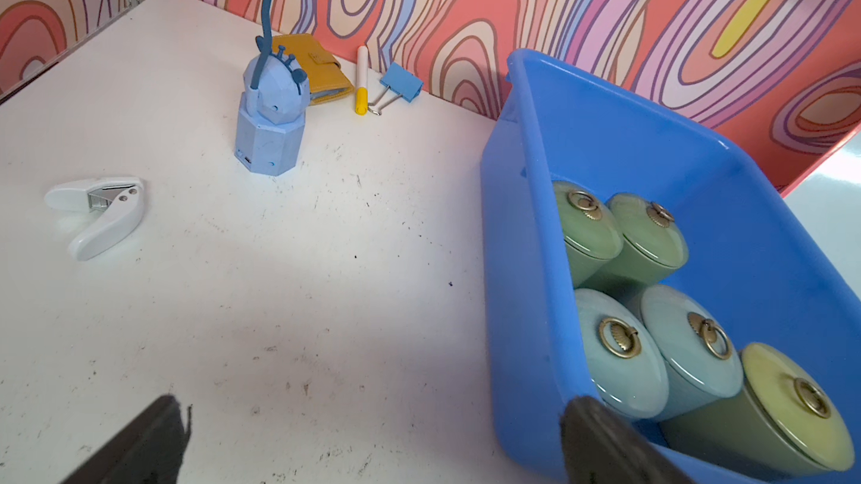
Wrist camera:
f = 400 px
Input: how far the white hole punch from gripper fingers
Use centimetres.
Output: Approximately 28.1 cm.
